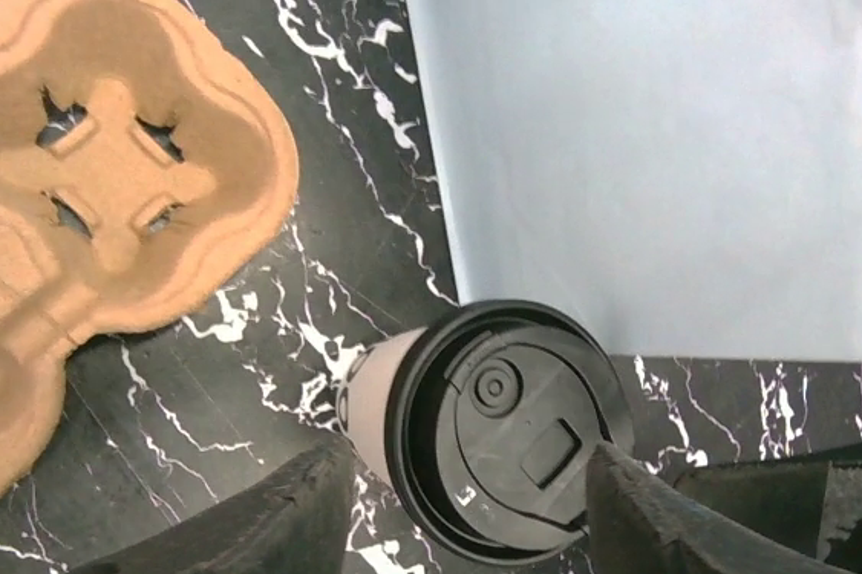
Operator: Against the black-lidded cup at pixel (507, 433), is the pulp carrier at pixel (9, 273) positioned right or left in this shot?
Robot: Left
Operator: Picture the gripper moving 20 mm forward the way it points: would its fingertips end up past the black-lidded cup at pixel (507, 433)? Return a boolean.
Robot: False
Operator: With a forward move of 200 mm, do the fingertips end up short of where they'd be level with the pulp carrier at pixel (9, 273)? Return a boolean.
Robot: False
Operator: Down or up: in the picture, where is the pulp carrier at pixel (9, 273) compared with the black-lidded cup at pixel (507, 433)?
Robot: Up
